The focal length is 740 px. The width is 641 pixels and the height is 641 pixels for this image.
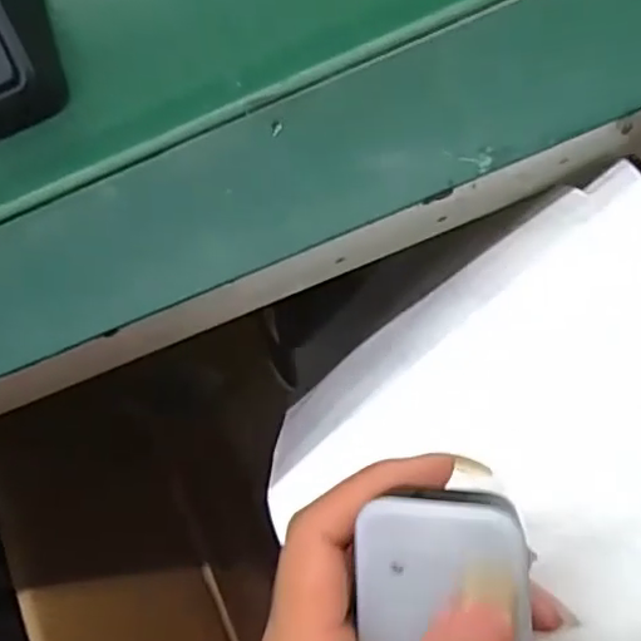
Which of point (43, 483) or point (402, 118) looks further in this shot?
point (43, 483)

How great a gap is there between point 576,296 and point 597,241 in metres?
0.021

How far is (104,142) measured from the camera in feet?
0.912

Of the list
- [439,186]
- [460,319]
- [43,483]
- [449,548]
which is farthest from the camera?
[43,483]

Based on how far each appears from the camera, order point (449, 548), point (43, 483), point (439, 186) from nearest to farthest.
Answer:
point (449, 548)
point (439, 186)
point (43, 483)

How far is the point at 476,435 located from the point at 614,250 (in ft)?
0.249

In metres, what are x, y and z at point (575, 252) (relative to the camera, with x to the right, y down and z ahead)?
(0.087, -0.023, 0.252)

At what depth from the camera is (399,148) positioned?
252 millimetres

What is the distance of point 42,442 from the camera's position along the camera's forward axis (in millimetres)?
598

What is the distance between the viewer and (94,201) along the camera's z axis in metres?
0.271

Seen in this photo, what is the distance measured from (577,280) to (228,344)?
0.503 meters

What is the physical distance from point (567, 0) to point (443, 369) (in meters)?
0.130

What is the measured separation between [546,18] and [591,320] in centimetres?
10.1

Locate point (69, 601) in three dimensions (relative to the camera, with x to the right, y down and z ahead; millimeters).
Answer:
(-199, 224, 586)

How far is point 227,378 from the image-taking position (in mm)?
716

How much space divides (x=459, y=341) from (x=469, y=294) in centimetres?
2.3

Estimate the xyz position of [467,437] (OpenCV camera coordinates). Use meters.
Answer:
(0.050, 0.040, 0.248)

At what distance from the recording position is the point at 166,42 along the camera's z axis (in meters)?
0.282

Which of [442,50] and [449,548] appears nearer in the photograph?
[449,548]

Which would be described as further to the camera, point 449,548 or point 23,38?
point 23,38

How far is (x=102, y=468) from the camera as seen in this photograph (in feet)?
2.043

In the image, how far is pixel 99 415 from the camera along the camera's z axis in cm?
62.3

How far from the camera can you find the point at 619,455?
0.751 feet
